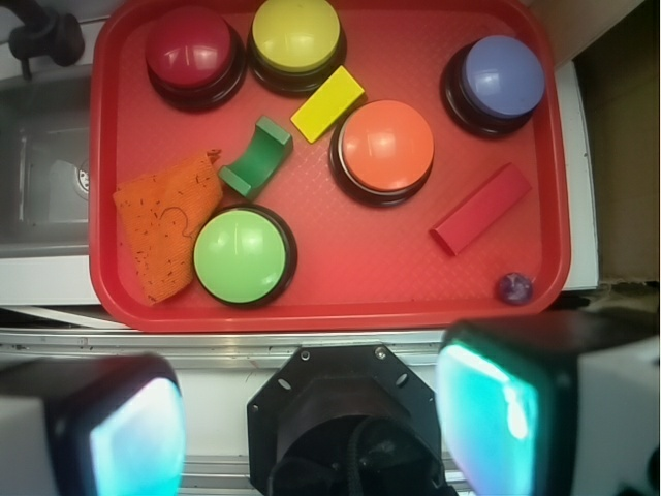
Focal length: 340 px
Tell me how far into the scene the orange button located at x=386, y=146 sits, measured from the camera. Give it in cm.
Depth: 26.1 centimeters.
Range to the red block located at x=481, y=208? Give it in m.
The depth is 0.282 meters.
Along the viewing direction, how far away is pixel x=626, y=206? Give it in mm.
Estimated at 290 millimeters.
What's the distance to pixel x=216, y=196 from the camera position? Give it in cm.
Looks like 26.5 centimeters.
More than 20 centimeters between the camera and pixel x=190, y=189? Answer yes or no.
Yes.
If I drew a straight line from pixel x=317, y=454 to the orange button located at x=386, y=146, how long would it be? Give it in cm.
Approximately 21.8 centimeters.
